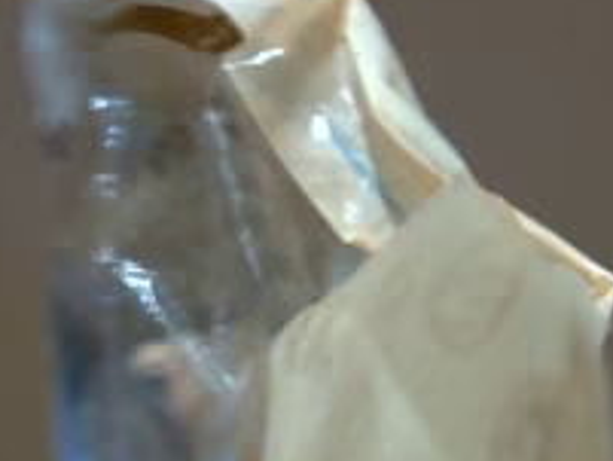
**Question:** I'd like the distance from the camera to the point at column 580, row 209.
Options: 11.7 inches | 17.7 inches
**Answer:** 11.7 inches

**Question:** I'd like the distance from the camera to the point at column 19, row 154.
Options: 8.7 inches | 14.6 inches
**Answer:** 14.6 inches

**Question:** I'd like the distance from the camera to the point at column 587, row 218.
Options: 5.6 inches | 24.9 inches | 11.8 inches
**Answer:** 11.8 inches

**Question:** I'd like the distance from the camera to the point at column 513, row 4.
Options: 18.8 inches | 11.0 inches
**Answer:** 11.0 inches

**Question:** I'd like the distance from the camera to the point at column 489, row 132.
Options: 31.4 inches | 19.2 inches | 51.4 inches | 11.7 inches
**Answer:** 11.7 inches

